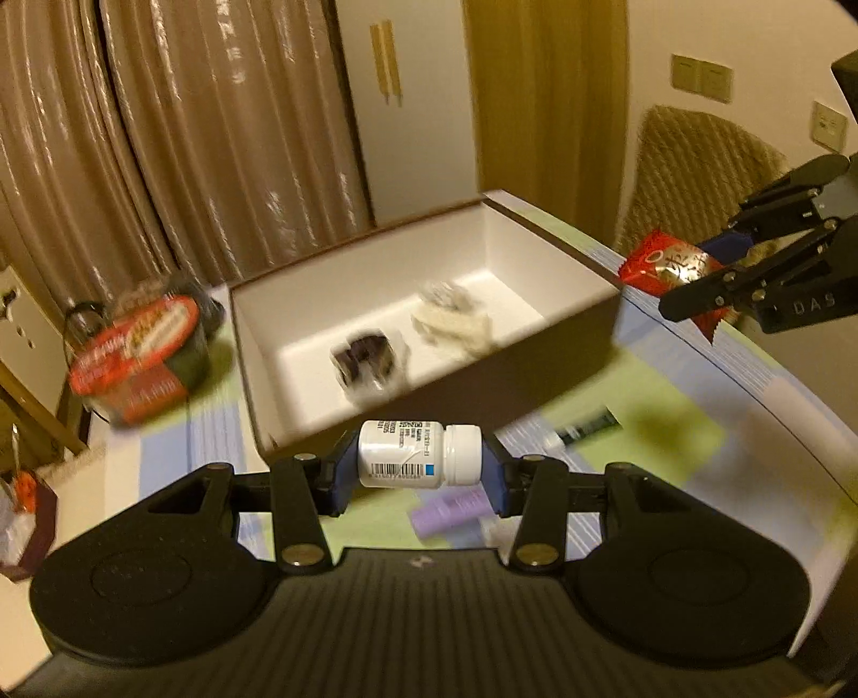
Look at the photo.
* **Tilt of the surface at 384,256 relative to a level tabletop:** 88°
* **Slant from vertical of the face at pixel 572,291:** 0°
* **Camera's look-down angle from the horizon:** 44°
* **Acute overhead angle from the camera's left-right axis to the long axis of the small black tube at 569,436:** 22°
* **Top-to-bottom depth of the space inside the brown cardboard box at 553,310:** 4.4 inches
